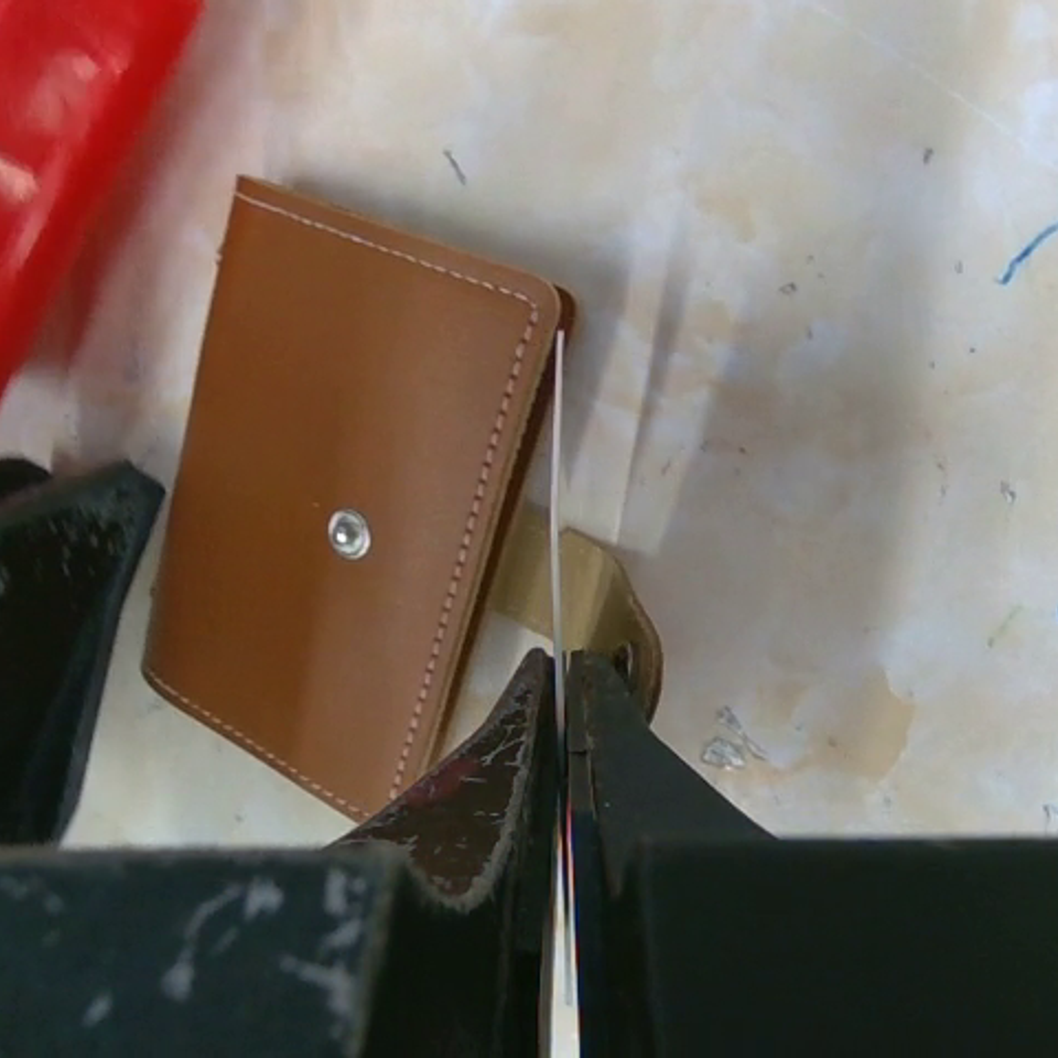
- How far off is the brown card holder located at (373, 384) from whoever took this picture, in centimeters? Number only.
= 16.3
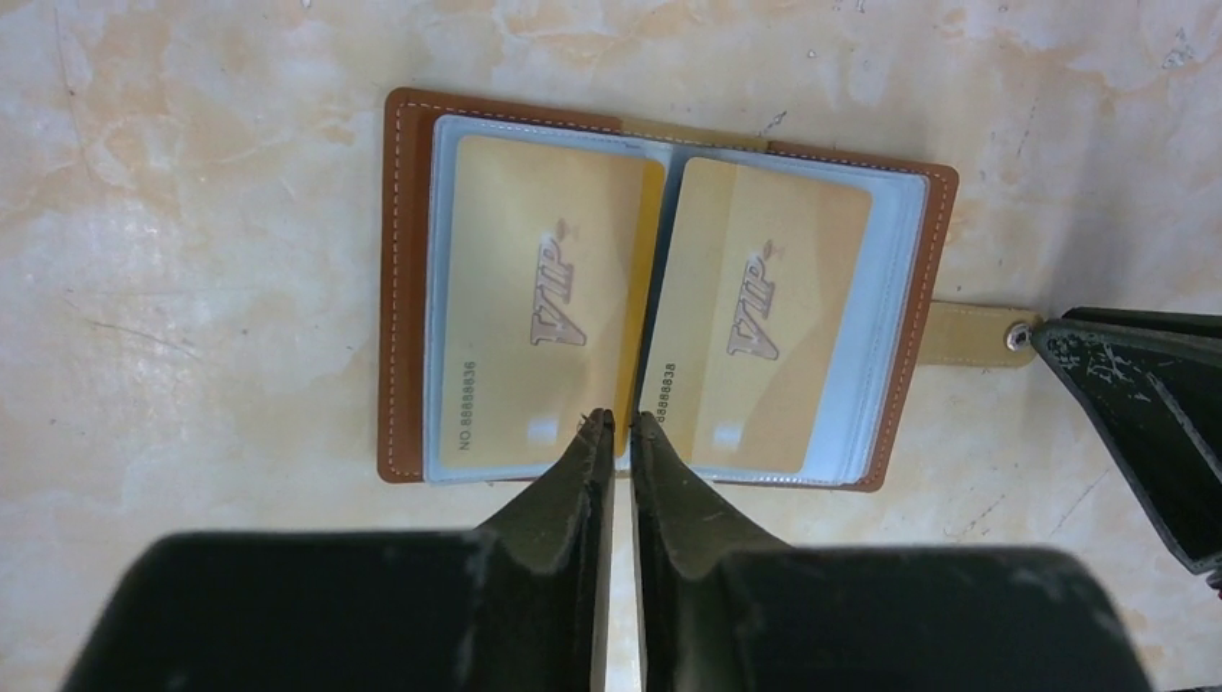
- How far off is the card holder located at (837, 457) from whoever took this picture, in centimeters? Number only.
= 20.1
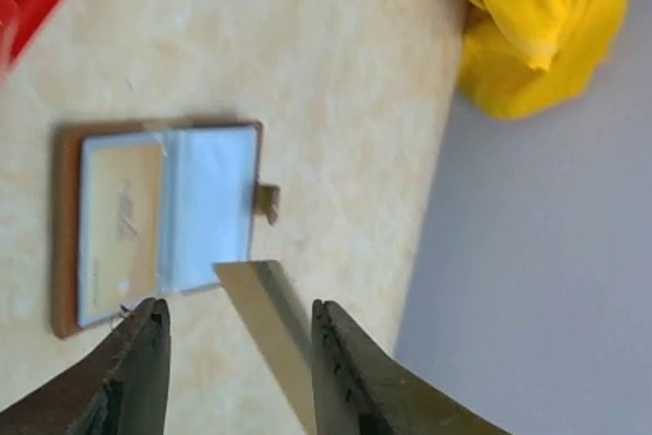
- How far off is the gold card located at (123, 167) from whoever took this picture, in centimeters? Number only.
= 35.4
